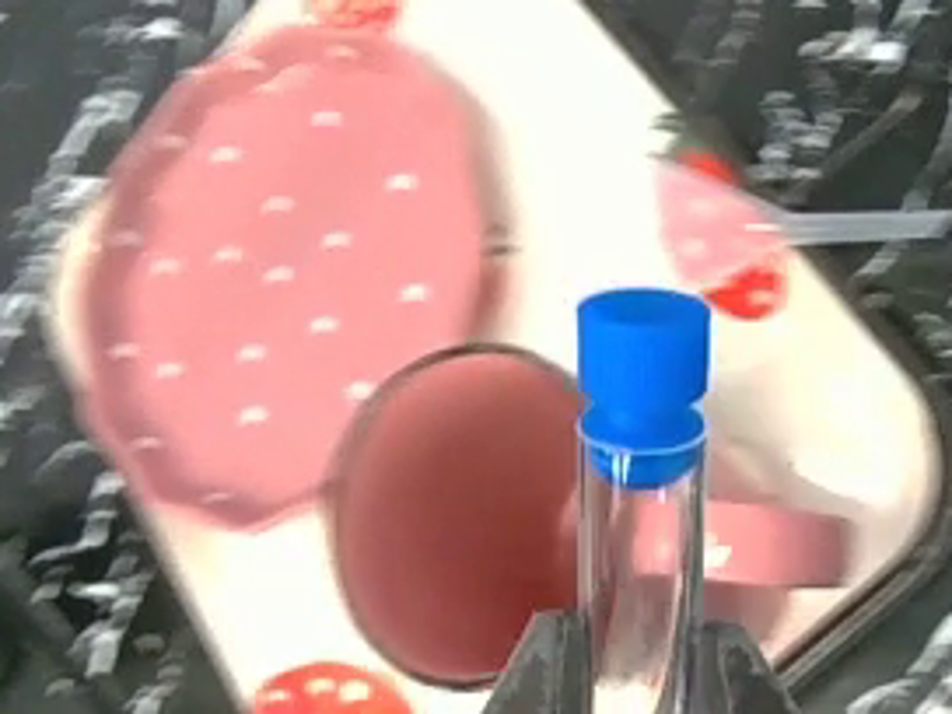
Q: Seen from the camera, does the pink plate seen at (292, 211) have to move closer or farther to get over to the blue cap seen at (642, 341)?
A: closer
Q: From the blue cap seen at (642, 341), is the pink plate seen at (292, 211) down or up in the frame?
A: up
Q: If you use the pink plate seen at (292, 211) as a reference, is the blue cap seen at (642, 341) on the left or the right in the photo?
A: right
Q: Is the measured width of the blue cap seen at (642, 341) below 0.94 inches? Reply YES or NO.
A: YES
